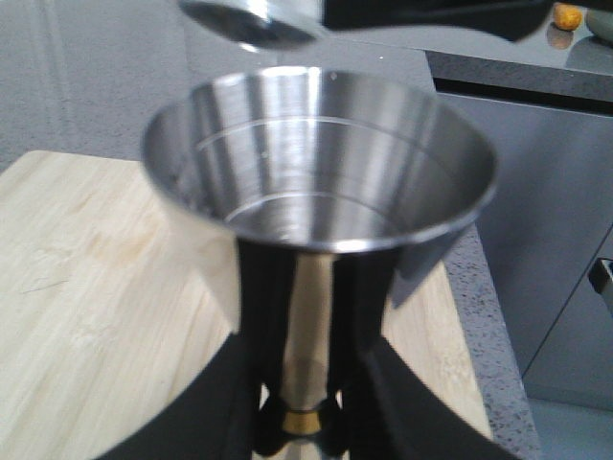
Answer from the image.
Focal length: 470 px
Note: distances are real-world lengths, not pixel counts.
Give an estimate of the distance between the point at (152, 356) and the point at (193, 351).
Looks like 1.7 cm.
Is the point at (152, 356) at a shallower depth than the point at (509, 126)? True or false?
True.
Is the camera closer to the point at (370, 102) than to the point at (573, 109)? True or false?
True.
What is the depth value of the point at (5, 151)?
The camera is 36.2 cm from the point at (5, 151).
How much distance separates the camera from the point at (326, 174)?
12.3 cm from the camera.
